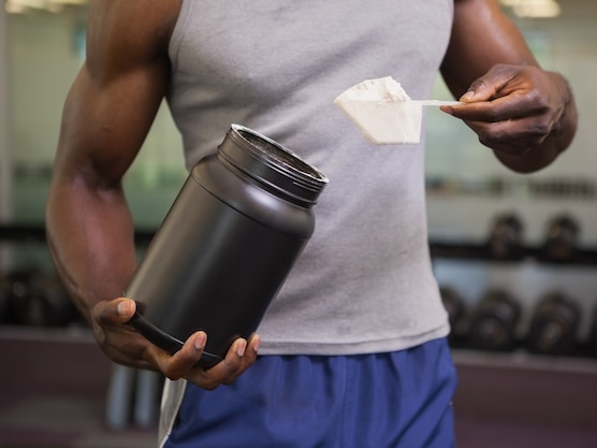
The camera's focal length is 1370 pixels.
**Which is more close to camera, the black protein container or point (84, 146)? Tell me briefly.**
That's the black protein container.

**How far away from the viewer does the white plastic scoop at (384, 111) sit? Tell me briefly.**
1.45 m, roughly.

**Along the viewing direction, how far away is point (92, 242)? Tell me briefly.**
Estimated at 1.63 m.

**For this image, determine the depth of point (326, 268). Tell me briefly.**
It's roughly 1.61 m from the lens.

**Estimate the true distance between point (84, 146) and point (92, 242). Tell me briefly.**
~0.11 m

**Is point (177, 107) in excess of 3 m from the lens?**
no

